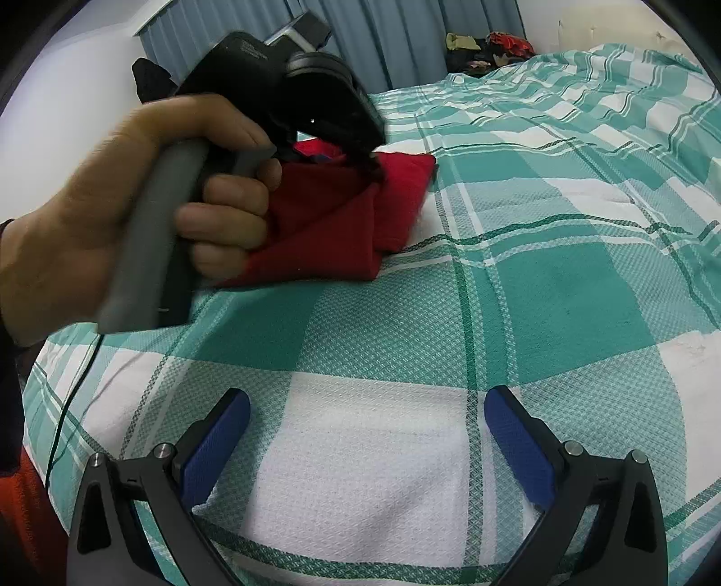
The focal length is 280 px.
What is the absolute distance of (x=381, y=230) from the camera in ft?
0.556

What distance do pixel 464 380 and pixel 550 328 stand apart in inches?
1.85

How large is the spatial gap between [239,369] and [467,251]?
141 millimetres

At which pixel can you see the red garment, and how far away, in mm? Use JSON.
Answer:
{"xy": [342, 226], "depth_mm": 156}

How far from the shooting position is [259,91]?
86 millimetres

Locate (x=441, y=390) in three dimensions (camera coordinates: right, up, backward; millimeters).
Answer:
(31, -32, -101)

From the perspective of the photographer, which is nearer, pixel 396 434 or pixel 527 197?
pixel 396 434

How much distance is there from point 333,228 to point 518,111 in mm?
502

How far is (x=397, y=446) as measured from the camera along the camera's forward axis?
89 mm

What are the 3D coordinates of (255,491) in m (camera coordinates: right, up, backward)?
(-0.042, -0.072, -0.086)

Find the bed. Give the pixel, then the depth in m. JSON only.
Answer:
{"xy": [563, 279], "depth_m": 0.116}

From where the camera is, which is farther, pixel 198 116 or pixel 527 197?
pixel 527 197

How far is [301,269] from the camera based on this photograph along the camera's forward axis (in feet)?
0.516

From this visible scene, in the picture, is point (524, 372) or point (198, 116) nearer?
point (198, 116)

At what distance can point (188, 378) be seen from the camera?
13.2cm

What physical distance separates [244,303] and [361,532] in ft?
0.469

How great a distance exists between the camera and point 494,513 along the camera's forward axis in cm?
6.4

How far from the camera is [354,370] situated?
0.379 feet

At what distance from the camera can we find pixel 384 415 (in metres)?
0.099
